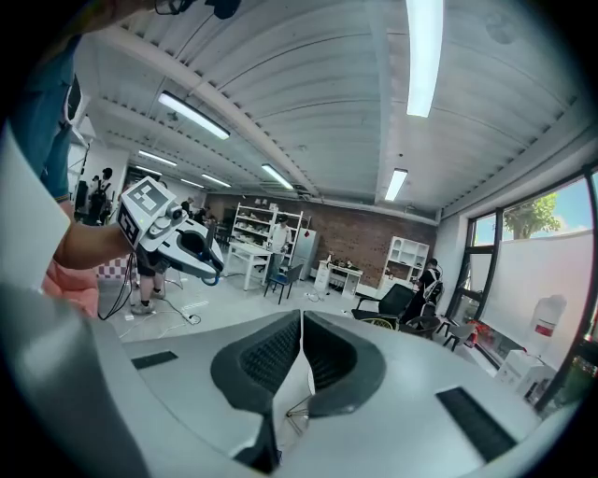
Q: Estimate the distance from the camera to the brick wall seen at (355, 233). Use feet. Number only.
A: 15
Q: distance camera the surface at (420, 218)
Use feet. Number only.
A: 11
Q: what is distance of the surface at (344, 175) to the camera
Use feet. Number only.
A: 11
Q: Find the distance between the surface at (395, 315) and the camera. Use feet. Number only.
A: 5
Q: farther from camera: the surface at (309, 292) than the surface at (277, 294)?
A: yes
